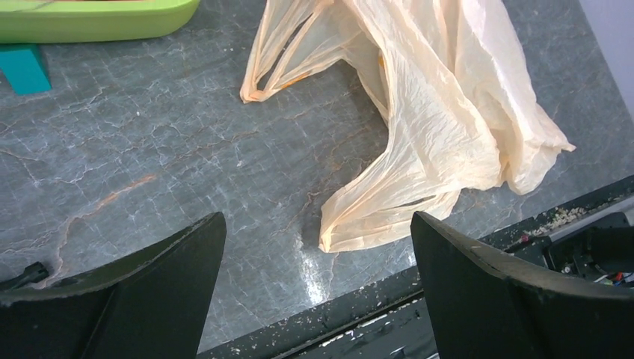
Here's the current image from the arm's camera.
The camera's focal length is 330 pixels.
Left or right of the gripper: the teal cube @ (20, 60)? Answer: Left.
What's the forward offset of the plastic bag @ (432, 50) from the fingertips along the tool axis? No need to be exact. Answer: Around 19 cm.
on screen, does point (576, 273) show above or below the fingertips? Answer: Below.
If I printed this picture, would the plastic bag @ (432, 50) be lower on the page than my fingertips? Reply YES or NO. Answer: NO.
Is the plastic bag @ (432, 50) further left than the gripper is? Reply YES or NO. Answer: NO.
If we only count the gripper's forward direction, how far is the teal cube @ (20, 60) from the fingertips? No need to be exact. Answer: Around 17 cm.
